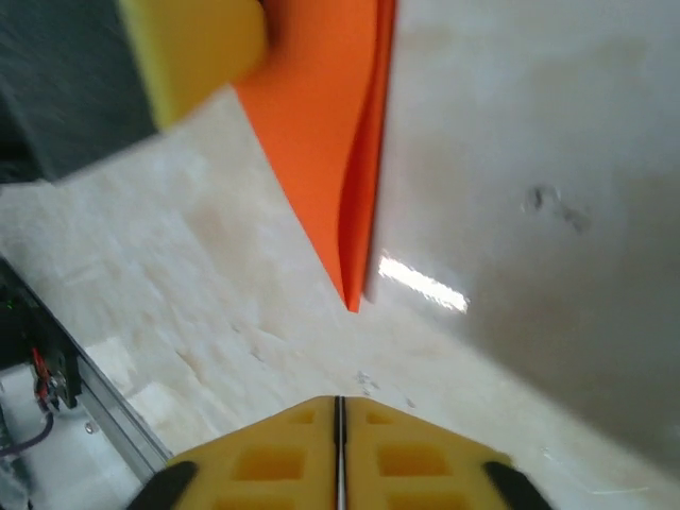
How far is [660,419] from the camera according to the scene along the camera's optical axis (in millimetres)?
83

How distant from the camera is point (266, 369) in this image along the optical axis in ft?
0.556

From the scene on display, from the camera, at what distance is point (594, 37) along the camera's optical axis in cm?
7.6

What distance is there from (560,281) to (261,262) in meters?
0.100

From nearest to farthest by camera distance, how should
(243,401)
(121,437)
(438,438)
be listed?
(438,438)
(243,401)
(121,437)

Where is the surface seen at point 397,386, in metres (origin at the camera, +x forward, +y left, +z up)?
(0.126, -0.017, -0.038)

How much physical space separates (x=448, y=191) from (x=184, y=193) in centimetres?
12.1

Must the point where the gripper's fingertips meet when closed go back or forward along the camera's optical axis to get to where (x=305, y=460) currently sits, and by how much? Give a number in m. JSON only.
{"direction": "back", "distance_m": 0.027}

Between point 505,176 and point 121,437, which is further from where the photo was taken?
point 121,437

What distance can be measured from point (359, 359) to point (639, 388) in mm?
74

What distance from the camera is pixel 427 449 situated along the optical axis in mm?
70

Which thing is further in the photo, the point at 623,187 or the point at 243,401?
the point at 243,401

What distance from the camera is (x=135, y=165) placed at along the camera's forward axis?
0.201 meters

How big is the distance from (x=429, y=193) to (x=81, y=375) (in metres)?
0.366

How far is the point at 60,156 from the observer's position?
0.104 metres

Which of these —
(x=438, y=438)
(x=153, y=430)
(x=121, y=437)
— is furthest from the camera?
(x=121, y=437)

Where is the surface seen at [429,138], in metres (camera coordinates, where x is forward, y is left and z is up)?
(0.101, -0.022, 0.029)

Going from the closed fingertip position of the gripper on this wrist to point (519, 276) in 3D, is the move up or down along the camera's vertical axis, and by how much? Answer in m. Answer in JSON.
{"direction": "up", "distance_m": 0.031}

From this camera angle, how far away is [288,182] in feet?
0.439

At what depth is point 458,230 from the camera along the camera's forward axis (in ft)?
0.334

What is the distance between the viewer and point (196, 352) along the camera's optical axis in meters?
0.205

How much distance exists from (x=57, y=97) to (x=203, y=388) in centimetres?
15.4

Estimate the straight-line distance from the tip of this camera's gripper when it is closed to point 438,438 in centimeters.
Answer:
2.8

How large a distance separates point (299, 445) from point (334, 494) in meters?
0.012

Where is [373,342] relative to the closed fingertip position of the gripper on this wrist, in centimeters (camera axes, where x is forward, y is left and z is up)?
(3.5, -1.0, 1.0)

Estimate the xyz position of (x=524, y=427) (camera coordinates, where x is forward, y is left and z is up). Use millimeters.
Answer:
(103, -46, -42)
